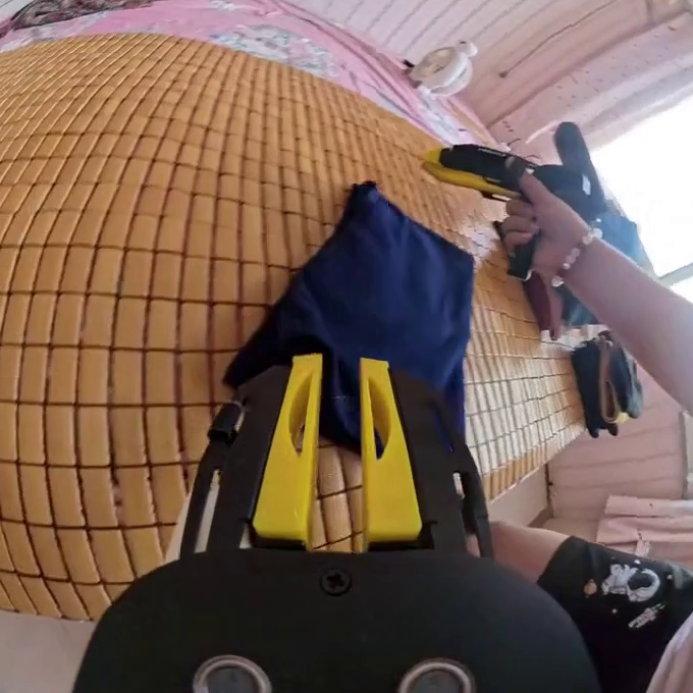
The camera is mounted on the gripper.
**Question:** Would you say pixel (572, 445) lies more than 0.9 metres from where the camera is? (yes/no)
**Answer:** yes

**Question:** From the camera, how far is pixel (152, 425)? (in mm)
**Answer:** approximately 148 millimetres

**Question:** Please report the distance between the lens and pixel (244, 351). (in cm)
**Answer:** approximately 19.3 centimetres

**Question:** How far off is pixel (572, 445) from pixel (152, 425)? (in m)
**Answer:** approximately 1.952 metres

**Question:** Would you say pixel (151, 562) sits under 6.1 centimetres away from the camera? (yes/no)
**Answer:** no

